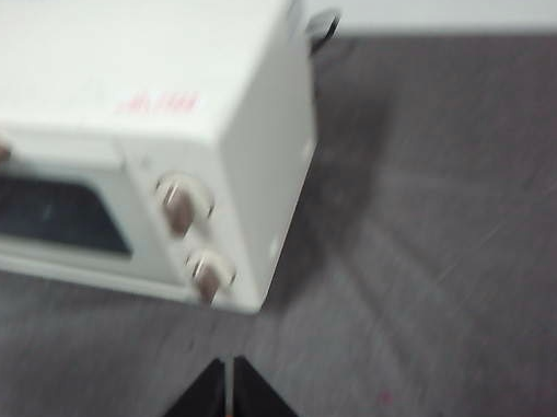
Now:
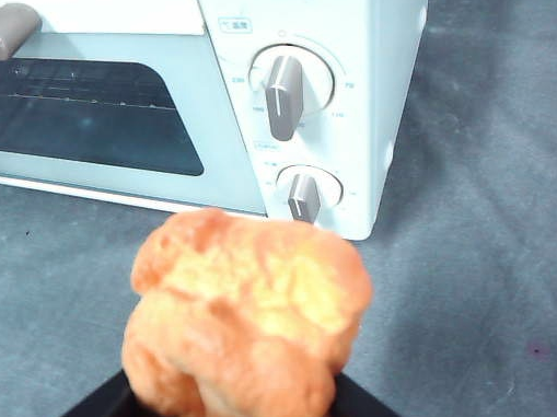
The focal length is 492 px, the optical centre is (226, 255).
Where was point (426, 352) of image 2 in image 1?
[302, 401]
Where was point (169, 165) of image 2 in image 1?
[108, 248]
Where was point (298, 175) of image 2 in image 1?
[201, 258]
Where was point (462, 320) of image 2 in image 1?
[330, 375]
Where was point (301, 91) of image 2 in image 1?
[191, 203]
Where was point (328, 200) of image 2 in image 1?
[225, 279]
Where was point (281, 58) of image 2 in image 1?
[174, 183]
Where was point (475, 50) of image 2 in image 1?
[357, 168]
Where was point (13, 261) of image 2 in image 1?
out of view
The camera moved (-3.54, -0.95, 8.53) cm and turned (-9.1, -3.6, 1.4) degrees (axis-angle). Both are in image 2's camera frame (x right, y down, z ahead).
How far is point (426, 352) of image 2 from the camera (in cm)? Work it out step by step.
Match in image 1: (302, 401)
Lens distortion: small
Corrected for the turn = (302, 401) rotated by (9.1, 3.6, -1.4) degrees = (334, 318)
Shift in x = 334 - 426 = -92 px
Pixels from centre = 334 - 226 = 108 px
Depth = (focal length × move right - pixels from centre × move ahead) / shift = (492 × (-3.54) - 108 × 8.53) / (-92) = (-1741.68 - 921.24) / (-92) = -2662.92 / (-92) = 28.9 cm
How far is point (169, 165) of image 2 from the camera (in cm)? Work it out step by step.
Match in image 1: (108, 248)
Lens distortion: small
Corrected for the turn = (108, 248) rotated by (9.1, 3.6, -1.4) degrees = (138, 172)
Shift in x = 138 - 169 = -31 px
Pixels from centre = 138 - 226 = -88 px
Depth = (focal length × move right - pixels from centre × move ahead) / shift = (492 × (-3.54) - (-88) × 8.53) / (-31) = (-1741.68 - (-750.64)) / (-31) = -991.04 / (-31) = 32.0 cm
